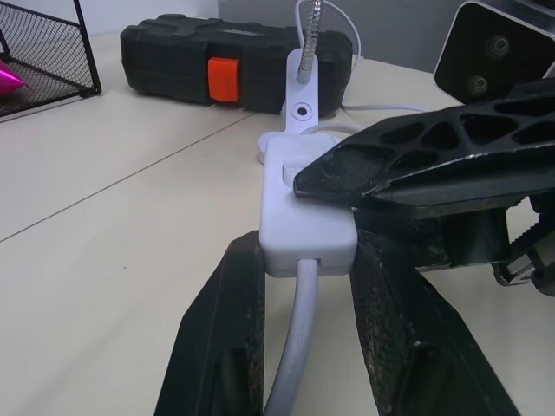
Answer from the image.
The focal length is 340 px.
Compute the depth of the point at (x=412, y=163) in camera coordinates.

8.2 cm

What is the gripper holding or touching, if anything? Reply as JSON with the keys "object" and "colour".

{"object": "rounded box-shaped block with a cord coming out of its end", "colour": "white"}

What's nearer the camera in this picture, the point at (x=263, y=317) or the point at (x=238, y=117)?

the point at (x=263, y=317)

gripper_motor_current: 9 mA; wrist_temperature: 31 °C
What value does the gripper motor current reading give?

9 mA

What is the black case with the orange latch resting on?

A pale tabletop

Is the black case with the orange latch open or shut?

It is shut

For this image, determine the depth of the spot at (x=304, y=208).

8.8 cm

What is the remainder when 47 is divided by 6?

The remainder is 5, because 6 times 7 is 42 and 47 minus 42 is 5.

